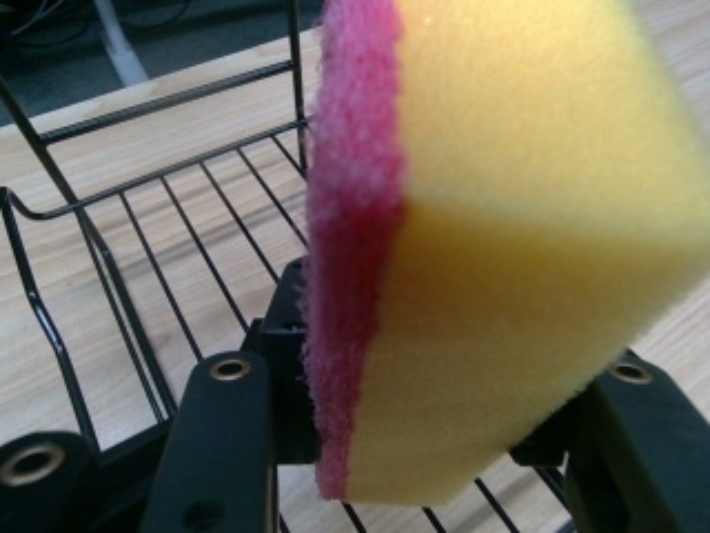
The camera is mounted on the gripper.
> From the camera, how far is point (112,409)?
18.0 centimeters
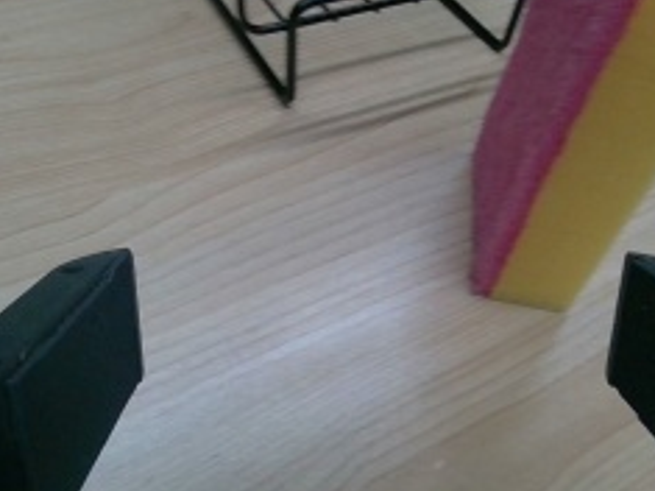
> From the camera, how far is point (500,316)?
18.8 centimeters
